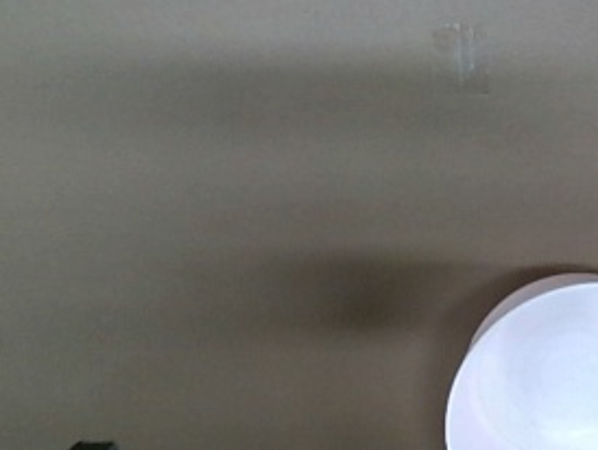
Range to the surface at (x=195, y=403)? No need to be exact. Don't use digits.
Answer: Four hundred one millimetres.
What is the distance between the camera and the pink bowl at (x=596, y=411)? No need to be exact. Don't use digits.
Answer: Three hundred eighty millimetres.
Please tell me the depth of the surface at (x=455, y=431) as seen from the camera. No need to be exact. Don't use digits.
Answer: Three hundred seventy-one millimetres.
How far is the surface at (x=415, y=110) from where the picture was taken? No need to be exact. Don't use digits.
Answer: Three hundred fifty-one millimetres.
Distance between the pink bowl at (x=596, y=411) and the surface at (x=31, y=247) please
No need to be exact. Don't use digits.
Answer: Two hundred sixty-one millimetres.
